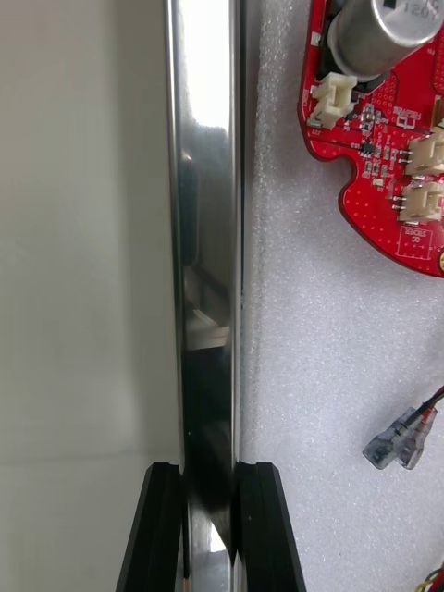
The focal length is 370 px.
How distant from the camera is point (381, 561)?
0.576ft

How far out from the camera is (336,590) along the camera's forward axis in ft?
0.575

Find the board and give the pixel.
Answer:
[388, 121]

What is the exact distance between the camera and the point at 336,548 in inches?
6.65

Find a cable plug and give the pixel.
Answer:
(401, 440)

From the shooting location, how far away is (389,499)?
16.7 centimetres

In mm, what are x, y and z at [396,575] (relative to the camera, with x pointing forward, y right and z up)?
(180, 91, -139)

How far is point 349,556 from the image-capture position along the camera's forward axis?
17.1 cm

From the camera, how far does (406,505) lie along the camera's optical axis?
169mm

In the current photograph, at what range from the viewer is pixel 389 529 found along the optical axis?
171 millimetres

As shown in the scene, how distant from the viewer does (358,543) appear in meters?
0.170
